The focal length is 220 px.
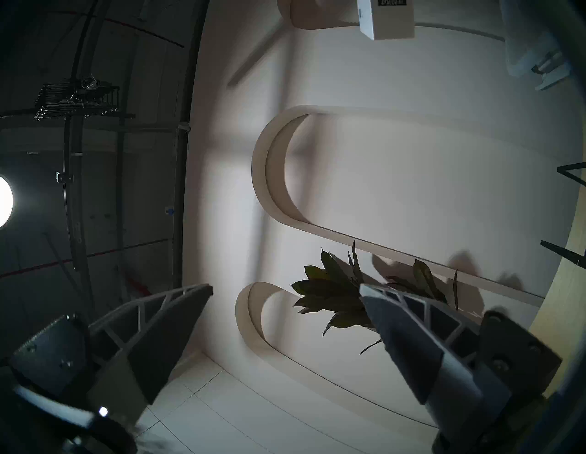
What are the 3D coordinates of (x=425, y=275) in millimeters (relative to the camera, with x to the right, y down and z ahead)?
(679, 248, 1042)

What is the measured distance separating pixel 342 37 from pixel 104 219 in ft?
12.569

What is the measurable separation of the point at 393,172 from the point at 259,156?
3.172ft

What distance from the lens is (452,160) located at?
3.773ft

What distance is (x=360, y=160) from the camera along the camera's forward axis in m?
1.424

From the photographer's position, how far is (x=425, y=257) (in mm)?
1304

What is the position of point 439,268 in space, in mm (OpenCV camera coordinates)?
(871, 244, 1196)

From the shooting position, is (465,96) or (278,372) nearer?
(465,96)

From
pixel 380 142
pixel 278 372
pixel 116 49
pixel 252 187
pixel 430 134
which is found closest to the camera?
pixel 430 134

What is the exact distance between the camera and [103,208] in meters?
3.035

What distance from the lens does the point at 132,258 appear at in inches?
139.19

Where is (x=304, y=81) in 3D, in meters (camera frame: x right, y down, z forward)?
(0.106, -0.917, 1.340)

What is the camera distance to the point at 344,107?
1.271m

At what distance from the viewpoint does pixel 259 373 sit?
194.2 centimetres

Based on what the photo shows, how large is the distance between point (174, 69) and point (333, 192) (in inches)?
143.87

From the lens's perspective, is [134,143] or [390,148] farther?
[134,143]

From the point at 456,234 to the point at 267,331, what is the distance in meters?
1.777

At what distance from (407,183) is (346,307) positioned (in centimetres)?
81.9

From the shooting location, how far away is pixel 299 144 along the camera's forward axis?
5.356 ft

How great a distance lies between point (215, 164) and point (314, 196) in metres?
0.892

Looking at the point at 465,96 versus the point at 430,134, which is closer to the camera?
the point at 465,96

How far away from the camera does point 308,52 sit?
1290 mm

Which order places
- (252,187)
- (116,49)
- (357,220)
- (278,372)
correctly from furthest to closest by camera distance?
(116,49) > (278,372) > (252,187) > (357,220)
